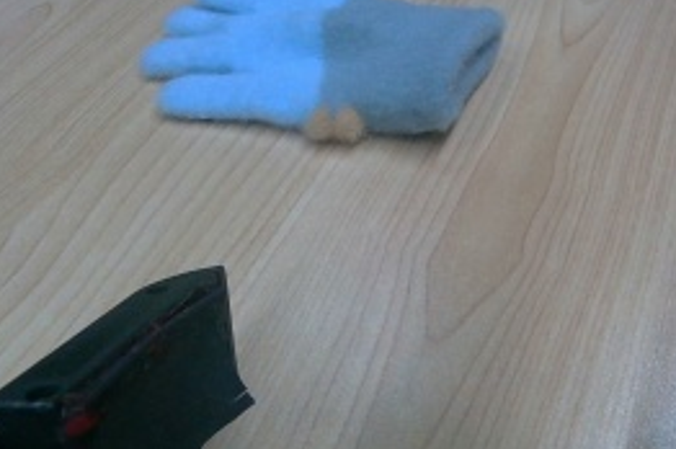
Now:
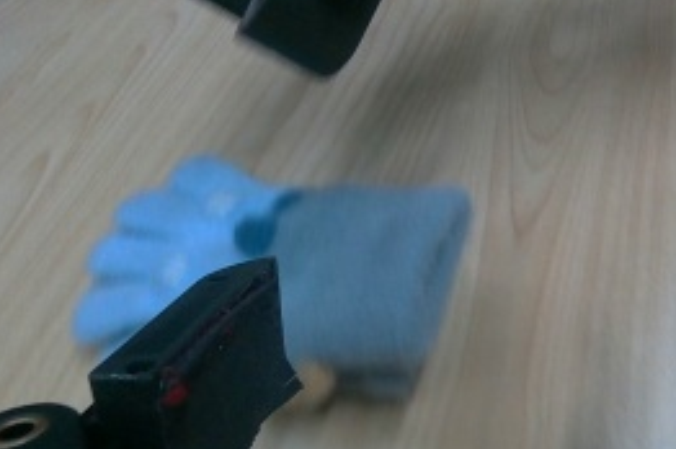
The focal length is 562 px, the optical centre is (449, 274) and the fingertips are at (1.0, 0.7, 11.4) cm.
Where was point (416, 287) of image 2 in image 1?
[456, 64]
